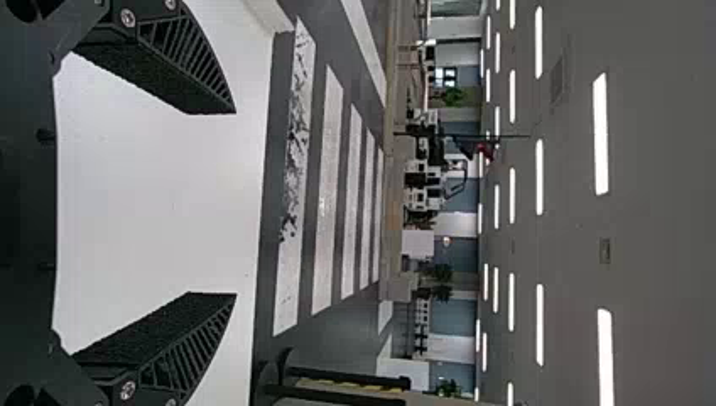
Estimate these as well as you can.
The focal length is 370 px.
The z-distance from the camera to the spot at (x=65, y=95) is 1.0 feet.
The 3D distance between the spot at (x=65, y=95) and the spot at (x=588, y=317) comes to 15.8 feet.
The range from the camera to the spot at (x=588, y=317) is 13.2 feet.
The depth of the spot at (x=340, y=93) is 12.4 feet.
